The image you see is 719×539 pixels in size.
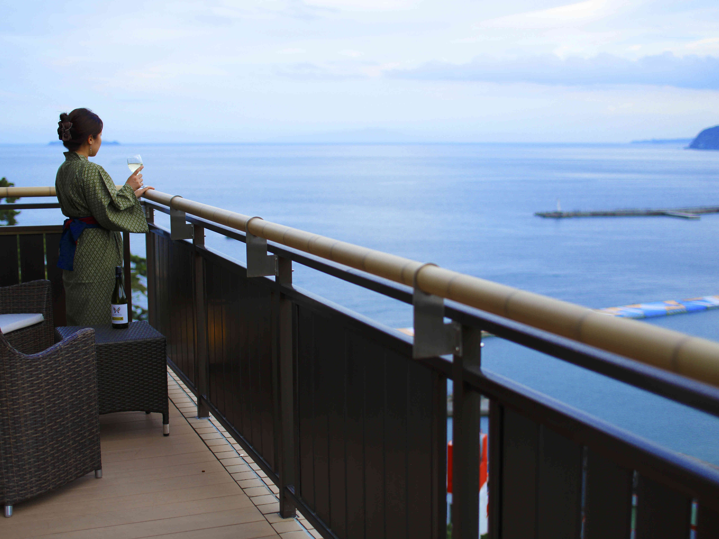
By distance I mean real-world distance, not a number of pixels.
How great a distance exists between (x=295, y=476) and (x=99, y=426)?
1336mm

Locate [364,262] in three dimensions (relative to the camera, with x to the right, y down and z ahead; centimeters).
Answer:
(1, -2, 164)

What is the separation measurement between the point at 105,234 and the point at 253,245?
172cm

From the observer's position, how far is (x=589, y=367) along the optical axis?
1008 millimetres

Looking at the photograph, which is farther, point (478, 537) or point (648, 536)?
point (478, 537)

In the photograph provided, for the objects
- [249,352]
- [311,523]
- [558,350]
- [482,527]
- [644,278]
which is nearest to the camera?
[558,350]

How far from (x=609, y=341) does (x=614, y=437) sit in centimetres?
18

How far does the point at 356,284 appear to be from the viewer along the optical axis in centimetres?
180

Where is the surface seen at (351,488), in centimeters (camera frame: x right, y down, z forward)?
(-2, 63, 198)

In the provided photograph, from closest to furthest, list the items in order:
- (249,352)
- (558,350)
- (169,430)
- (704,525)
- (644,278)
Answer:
(704,525) → (558,350) → (249,352) → (169,430) → (644,278)

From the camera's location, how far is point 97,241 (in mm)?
3786

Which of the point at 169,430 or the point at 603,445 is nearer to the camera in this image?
the point at 603,445

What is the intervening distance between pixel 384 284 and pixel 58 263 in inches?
109

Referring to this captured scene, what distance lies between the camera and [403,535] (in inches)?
67.4

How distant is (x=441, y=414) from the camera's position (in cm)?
150

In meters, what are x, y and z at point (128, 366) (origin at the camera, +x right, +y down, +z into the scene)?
(-1.12, 0.47, 3.33)

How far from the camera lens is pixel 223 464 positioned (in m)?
3.06

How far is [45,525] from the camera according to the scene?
2.49 meters

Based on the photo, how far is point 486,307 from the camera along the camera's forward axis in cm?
118

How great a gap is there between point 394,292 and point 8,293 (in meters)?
2.96

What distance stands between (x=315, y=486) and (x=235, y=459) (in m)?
0.98

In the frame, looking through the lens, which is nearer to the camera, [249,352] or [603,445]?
[603,445]

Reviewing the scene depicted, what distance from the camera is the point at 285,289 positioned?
2336mm
